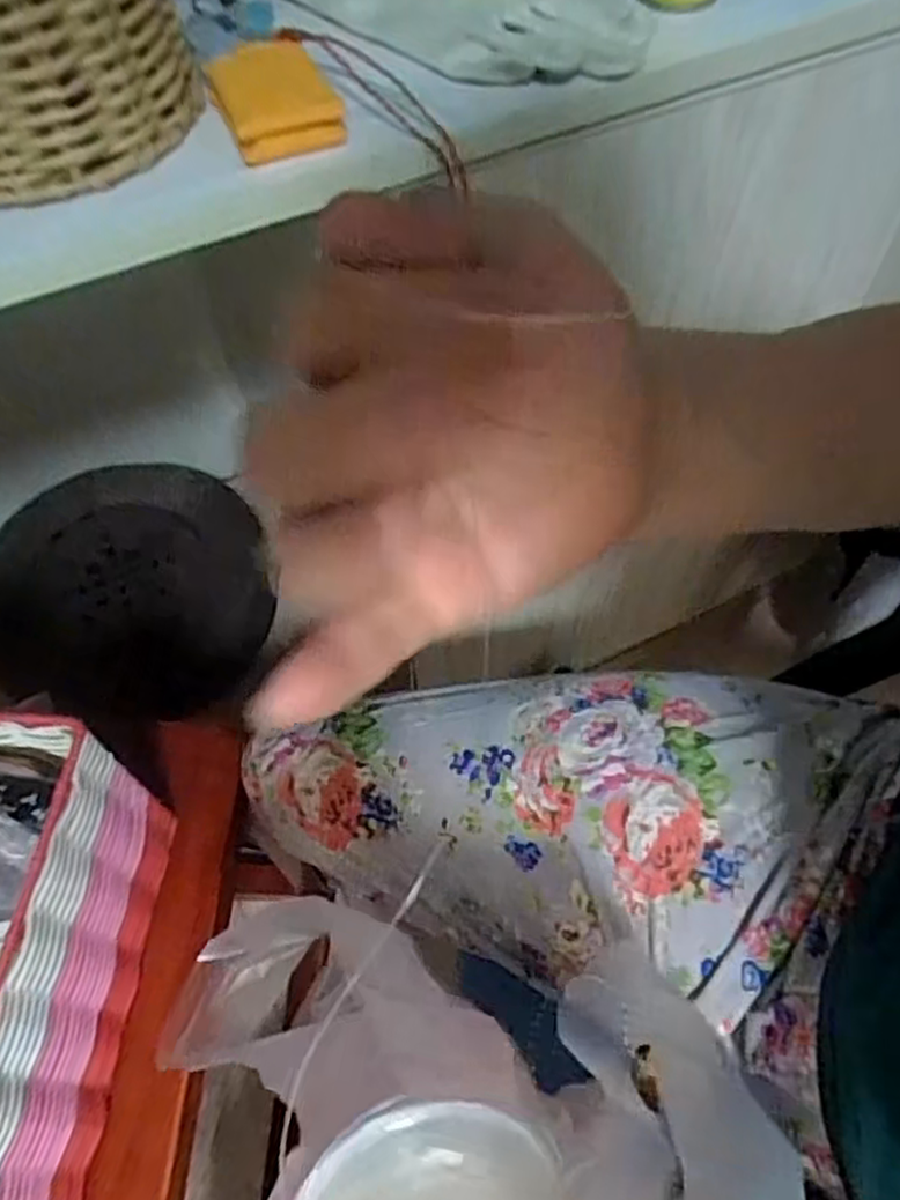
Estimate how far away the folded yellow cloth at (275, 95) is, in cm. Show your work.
Edges: (248, 42), (304, 155)
Real span ≈ 5.7 cm
Span in the image = sqrt((304 - 248)^2 + (155 - 42)^2) = 126 px
Focal length ≈ 810 px
Distance from the camera = focal length * real span / span in the image = 810 * 5.7 / 126 = 36.6 cm
